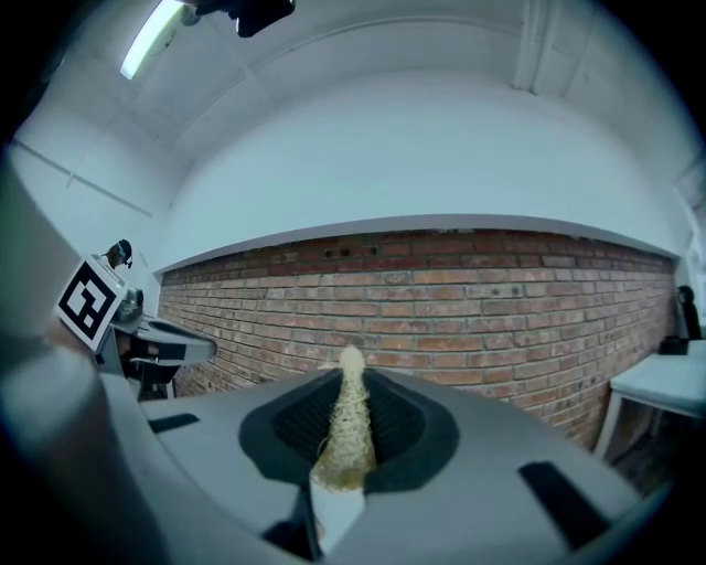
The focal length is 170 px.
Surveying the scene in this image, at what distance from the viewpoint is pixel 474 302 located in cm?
50.5

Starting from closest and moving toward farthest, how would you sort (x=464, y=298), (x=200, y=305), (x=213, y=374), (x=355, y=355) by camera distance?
(x=355, y=355), (x=464, y=298), (x=213, y=374), (x=200, y=305)

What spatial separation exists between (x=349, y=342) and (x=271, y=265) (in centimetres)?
52.9

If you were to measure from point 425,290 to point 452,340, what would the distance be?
0.641ft

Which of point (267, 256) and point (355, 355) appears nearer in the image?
point (355, 355)

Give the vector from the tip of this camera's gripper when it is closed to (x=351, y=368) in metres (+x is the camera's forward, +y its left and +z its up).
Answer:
(0.007, -0.004, -0.007)

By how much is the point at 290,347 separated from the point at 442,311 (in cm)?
60.8

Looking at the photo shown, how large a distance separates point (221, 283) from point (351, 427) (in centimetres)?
114.8

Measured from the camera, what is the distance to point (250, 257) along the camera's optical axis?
0.833 m

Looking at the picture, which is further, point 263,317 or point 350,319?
point 263,317

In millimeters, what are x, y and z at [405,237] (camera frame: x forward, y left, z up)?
(622, -197, 186)

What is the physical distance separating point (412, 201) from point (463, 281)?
332 millimetres

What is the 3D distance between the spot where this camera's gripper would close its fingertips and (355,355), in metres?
0.017

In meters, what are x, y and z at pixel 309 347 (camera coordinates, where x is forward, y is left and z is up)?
(0.632, 0.181, -0.246)

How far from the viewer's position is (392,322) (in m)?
0.571

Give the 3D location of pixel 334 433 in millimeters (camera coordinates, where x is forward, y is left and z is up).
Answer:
(82, 12, -90)

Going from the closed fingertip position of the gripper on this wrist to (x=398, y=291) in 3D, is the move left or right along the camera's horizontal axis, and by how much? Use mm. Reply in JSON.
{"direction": "right", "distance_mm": 165}

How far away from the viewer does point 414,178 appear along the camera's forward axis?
51.4cm

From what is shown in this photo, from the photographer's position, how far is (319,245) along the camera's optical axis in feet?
2.362

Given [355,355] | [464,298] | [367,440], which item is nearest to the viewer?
[367,440]

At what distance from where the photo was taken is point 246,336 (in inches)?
28.79

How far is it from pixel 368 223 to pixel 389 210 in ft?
0.275

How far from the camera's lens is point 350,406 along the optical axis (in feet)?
0.309

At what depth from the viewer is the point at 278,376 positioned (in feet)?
2.099

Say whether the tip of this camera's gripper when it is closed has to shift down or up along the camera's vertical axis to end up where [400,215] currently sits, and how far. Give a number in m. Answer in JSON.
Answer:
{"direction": "up", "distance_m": 0.275}

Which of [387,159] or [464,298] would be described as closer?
[464,298]

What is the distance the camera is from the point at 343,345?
597 millimetres
